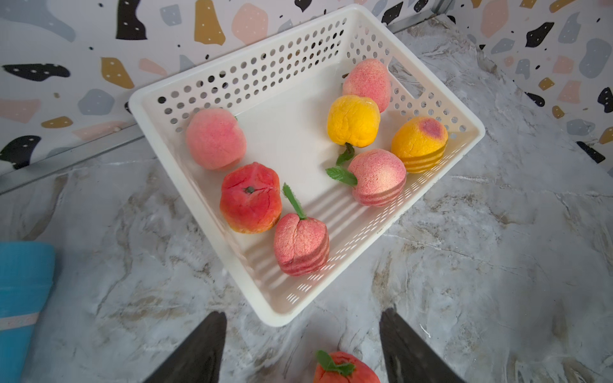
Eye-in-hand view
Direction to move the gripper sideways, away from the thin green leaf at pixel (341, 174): left.
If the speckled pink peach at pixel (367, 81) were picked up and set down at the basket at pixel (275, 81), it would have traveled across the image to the left.
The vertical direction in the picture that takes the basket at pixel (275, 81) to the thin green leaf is down.
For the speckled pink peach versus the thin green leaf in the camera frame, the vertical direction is up.
